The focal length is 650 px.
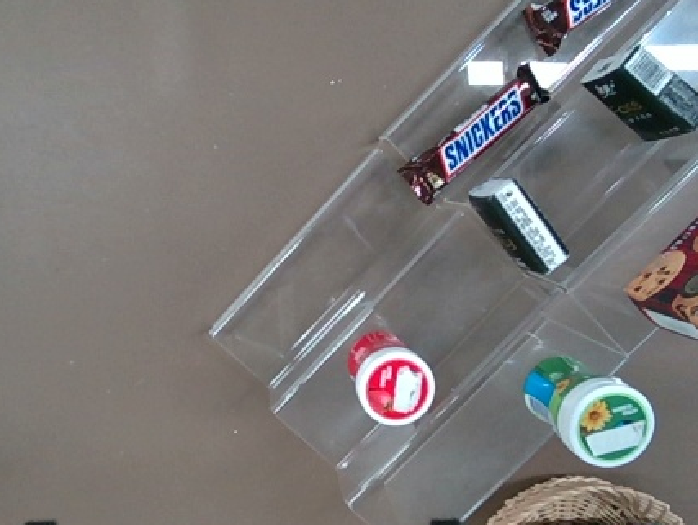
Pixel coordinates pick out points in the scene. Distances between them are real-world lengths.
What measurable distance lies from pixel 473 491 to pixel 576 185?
284 mm

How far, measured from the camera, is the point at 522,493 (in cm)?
62.3

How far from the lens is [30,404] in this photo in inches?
23.46

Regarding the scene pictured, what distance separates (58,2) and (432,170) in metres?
0.36

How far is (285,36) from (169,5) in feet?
0.34

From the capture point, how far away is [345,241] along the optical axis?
0.60 meters

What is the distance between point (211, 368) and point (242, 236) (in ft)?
0.42

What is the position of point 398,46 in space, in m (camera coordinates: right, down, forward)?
(0.042, -0.189, 0.591)

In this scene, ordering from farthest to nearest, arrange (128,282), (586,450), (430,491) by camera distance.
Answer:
(128,282), (430,491), (586,450)

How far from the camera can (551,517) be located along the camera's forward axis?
62.1cm

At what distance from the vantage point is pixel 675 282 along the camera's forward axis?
46.3cm

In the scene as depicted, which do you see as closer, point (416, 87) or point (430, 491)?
point (430, 491)

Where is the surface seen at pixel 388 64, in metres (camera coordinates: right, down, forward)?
(0.034, -0.174, 0.591)

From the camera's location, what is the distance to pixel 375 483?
21.15 inches

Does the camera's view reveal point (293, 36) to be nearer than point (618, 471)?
Yes

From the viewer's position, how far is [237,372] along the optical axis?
2.000 feet

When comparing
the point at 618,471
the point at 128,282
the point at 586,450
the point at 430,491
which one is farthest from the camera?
the point at 618,471

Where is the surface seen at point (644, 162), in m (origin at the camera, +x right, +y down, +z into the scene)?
(0.258, -0.087, 0.607)

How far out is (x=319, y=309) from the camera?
0.60 m

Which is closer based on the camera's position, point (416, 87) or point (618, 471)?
point (416, 87)

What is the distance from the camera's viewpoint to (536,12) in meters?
0.52

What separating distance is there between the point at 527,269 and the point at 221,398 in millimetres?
303

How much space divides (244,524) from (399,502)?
169mm
